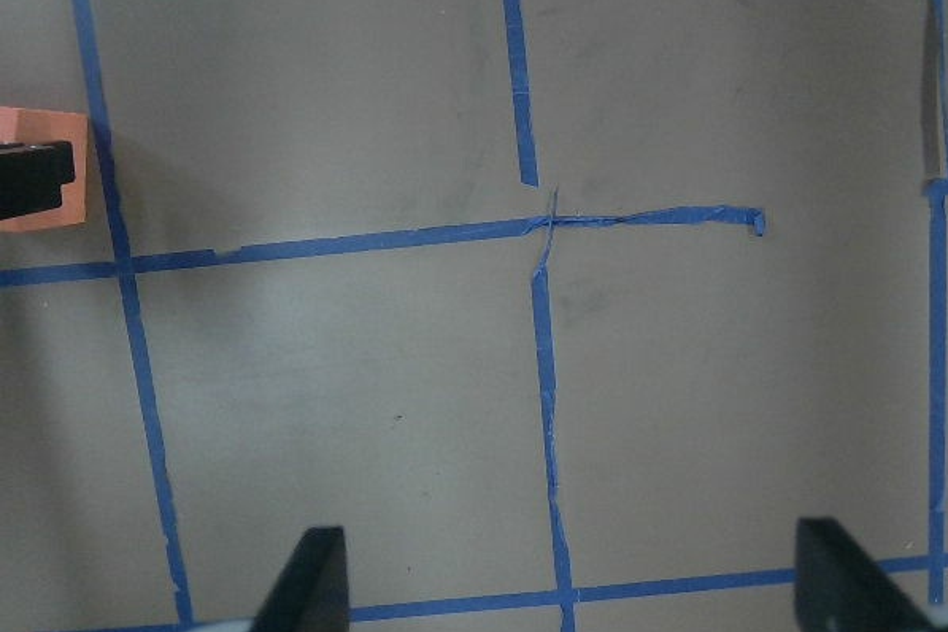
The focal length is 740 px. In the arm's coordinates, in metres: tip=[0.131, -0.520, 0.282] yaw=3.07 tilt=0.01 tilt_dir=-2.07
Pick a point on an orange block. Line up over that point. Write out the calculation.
Orange block: pixel (34, 127)
Where the gripper would land: (533, 327)
Gap right in the picture: about -0.255 m
Gap up in the picture: about 0.118 m
Picture right, in the arm's axes = (cos(yaw), sin(yaw)) = (cos(3.07), sin(3.07)) = (-0.997, 0.072)
Picture up, in the arm's axes = (-sin(yaw), cos(yaw)) = (-0.072, -0.997)
Move = gap right * picture right + gap up * picture up = -0.255 * (-0.997, 0.072) + 0.118 * (-0.072, -0.997) = (0.246, -0.136) m
Goal = tip + move = (0.131, -0.520) + (0.246, -0.136) = (0.377, -0.656) m
Distance to move = sqrt(0.246^2 + (-0.136)^2) = 0.281 m
Lined up already (within 0.02 m)? 0.281 >= 0.02, so no
